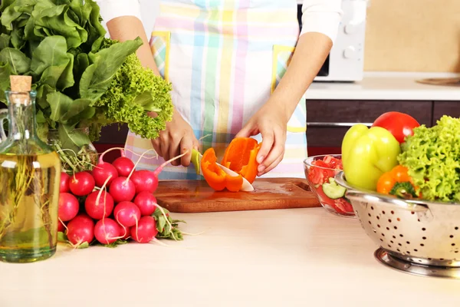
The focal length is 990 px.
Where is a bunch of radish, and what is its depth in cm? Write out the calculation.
Pixel: (113, 205)
Edge pixels: (60, 203), (176, 220)
Span in the image = √((176 - 60)² + (220 - 203)²) = 117 px
Real span ≈ 18.4 cm
Distance = focal length × real span / span in the image = 990 × 18.4 / 117 = 155.7 cm
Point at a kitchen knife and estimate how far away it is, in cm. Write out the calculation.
Pixel: (227, 170)
Edge pixels: (192, 156), (253, 188)
Span in the image = √((253 - 192)² + (188 - 156)²) = 69 px
Real span ≈ 14.0 cm
Distance = focal length × real span / span in the image = 990 × 14.0 / 69 = 200.9 cm
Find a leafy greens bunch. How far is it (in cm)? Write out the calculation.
Pixel: (435, 160)
Edge pixels: (438, 120), (438, 200)
Span in the image = 200 - 120 = 80 px
Real span ≈ 11.1 cm
Distance = focal length × real span / span in the image = 990 × 11.1 / 80 = 137.4 cm
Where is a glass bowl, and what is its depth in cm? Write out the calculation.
Pixel: (327, 183)
Edge pixels: (314, 156), (343, 216)
Span in the image = √((343 - 314)² + (216 - 156)²) = 67 px
Real span ≈ 11.7 cm
Distance = focal length × real span / span in the image = 990 × 11.7 / 67 = 172.9 cm
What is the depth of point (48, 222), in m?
1.448
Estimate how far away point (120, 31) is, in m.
2.190
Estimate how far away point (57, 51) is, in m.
1.521
